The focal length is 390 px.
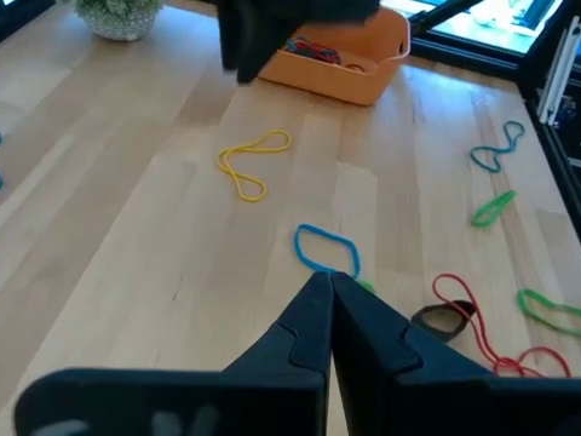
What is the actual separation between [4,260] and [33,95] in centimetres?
21.6

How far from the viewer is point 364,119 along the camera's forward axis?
19.85 inches

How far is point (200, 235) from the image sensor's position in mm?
344

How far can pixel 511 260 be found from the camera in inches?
15.61

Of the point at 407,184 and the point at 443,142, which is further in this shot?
the point at 443,142

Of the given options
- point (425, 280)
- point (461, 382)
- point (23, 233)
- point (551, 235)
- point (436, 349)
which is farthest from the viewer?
point (551, 235)

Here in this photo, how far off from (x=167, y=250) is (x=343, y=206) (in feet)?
0.580

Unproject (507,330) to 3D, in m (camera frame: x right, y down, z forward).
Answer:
(0.189, 0.098, 0.343)

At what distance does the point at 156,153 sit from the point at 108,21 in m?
0.197

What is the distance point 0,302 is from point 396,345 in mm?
311

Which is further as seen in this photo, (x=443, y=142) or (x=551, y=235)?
(x=443, y=142)

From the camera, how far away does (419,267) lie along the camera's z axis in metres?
0.369

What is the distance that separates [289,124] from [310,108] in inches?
1.81

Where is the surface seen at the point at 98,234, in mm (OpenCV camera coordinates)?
(-162, 14, 326)

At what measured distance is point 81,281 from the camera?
29.6 cm

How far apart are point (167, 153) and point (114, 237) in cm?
11.5

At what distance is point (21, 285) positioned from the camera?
11.22 inches

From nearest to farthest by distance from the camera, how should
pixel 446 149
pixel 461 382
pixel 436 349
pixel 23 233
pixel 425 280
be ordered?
1. pixel 461 382
2. pixel 436 349
3. pixel 23 233
4. pixel 425 280
5. pixel 446 149

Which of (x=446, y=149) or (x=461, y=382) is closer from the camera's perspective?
(x=461, y=382)

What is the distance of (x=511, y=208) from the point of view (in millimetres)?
447

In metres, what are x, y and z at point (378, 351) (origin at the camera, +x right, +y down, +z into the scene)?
(0.014, 0.022, 0.064)

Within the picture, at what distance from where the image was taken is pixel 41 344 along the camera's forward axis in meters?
0.263

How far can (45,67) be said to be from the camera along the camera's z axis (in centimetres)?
45.2
